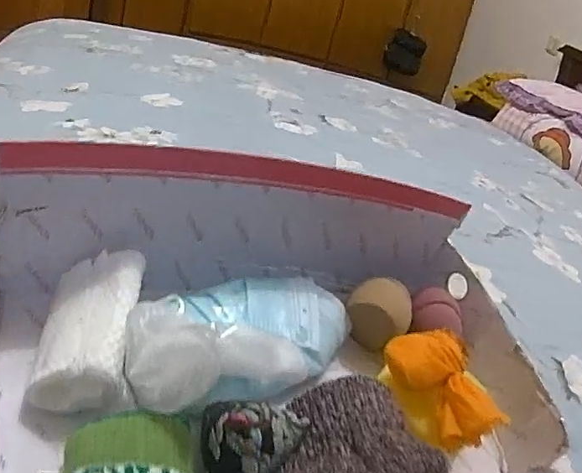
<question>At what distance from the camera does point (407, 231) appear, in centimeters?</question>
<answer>~31.8 centimeters.</answer>
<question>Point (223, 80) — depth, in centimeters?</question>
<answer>~84.3 centimeters.</answer>
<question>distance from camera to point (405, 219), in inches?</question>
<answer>~12.2 inches.</answer>
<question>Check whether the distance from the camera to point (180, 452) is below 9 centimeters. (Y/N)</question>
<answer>N.</answer>
